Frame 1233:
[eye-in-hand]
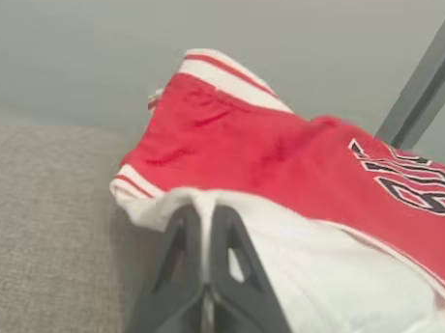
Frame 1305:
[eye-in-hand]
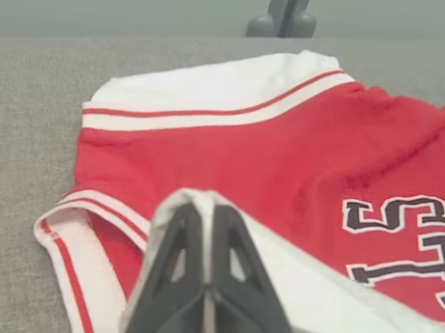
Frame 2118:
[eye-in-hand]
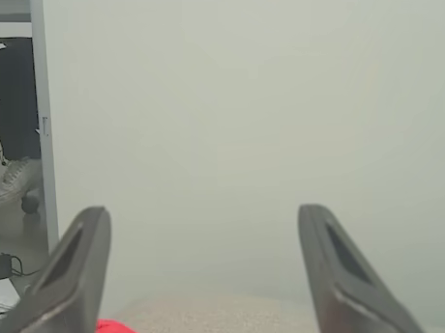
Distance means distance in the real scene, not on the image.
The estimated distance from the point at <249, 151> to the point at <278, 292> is twenty-six centimetres.
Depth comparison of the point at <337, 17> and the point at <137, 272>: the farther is the point at <137, 272>.
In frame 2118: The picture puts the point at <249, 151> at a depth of seventy-nine centimetres.
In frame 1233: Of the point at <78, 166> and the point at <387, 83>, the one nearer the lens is the point at <78, 166>.
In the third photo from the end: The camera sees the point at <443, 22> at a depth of fifty-three centimetres.
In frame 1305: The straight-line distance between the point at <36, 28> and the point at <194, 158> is forty-six centimetres.
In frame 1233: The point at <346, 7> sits fifty-one centimetres from the camera.
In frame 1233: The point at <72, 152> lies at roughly twenty-four centimetres from the camera.
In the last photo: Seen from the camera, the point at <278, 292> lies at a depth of eighty-three centimetres.
